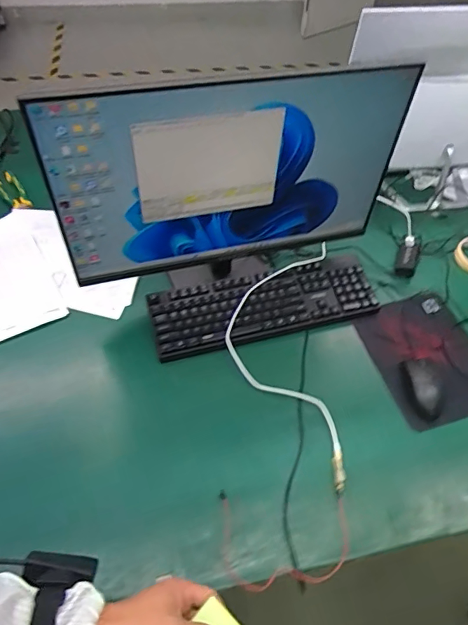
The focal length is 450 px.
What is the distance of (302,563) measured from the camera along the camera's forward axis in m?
0.628

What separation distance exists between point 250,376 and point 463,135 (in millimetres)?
805

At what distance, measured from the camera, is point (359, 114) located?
2.216 feet

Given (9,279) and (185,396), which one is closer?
(185,396)

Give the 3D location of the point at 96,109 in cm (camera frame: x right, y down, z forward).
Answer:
(-17.1, -25.3, 56.6)

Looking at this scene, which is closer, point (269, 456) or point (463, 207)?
point (269, 456)

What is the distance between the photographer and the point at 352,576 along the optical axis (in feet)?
4.008

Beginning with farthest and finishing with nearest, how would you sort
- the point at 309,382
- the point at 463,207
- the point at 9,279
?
the point at 463,207
the point at 9,279
the point at 309,382

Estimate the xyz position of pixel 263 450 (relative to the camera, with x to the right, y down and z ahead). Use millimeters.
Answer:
(48, 221, 730)

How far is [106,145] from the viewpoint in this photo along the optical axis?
1.977ft

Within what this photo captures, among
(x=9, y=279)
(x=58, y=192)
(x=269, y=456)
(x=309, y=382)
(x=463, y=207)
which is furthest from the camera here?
(x=463, y=207)

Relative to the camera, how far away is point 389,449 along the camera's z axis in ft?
2.464

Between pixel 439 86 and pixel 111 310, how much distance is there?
2.676 ft

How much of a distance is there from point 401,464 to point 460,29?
772mm

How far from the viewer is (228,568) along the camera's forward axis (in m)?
0.612

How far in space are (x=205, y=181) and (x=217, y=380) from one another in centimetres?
33.8

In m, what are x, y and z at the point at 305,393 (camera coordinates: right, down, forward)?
(0.125, 0.142, 0.794)

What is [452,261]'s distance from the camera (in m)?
1.022

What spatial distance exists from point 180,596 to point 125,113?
21.80 inches

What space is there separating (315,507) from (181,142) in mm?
560

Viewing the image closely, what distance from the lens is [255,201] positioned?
29.53 inches

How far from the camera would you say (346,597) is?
1212 millimetres

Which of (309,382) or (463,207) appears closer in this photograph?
(309,382)
